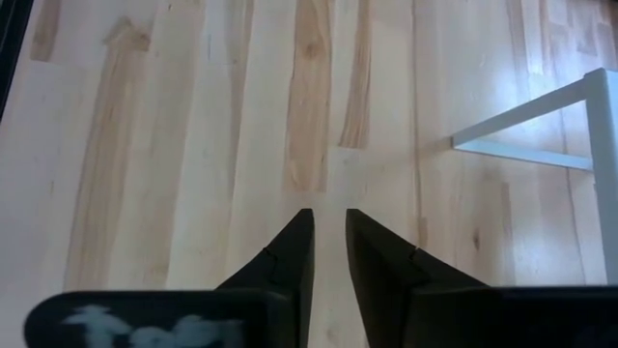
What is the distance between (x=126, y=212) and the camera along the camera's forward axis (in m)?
0.259

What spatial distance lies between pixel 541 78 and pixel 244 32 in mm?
374

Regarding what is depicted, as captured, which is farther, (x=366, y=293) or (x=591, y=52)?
(x=591, y=52)

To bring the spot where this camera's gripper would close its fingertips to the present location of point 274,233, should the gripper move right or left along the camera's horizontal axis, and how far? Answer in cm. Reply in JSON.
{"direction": "left", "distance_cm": 4.0}

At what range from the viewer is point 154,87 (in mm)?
283

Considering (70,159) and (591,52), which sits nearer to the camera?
(70,159)

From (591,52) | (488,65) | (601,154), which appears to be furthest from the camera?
(591,52)

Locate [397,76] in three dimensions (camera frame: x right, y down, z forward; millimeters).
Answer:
(100, -105, 349)

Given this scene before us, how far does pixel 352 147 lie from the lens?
32.0cm

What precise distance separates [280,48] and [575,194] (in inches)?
15.29

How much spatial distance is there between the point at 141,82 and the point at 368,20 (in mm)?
246

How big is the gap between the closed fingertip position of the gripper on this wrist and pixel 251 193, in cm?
18.9

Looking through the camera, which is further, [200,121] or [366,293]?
[200,121]

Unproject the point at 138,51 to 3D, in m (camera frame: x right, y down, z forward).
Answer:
(-0.154, -0.109, 0.285)

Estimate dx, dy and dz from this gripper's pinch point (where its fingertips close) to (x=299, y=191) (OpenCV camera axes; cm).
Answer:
(-1.8, 0.0, 19.0)

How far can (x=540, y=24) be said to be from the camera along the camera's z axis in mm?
420

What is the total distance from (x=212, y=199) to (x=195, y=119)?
0.075 metres

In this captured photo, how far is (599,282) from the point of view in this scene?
1.189ft

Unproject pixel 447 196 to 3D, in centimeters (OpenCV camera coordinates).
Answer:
(15.0, 2.7, 33.6)

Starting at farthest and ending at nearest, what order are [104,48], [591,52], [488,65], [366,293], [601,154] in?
[591,52] → [488,65] → [104,48] → [601,154] → [366,293]

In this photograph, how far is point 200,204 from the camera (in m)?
0.275

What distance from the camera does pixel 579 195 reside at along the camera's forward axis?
380 millimetres

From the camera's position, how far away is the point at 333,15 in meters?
0.344

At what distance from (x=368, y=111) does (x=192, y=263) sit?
0.735ft

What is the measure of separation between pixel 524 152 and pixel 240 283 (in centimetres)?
41.5

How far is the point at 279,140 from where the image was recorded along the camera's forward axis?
0.994ft

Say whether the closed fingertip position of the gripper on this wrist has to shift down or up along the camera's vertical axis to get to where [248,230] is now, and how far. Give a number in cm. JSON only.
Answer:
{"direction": "down", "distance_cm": 3.4}
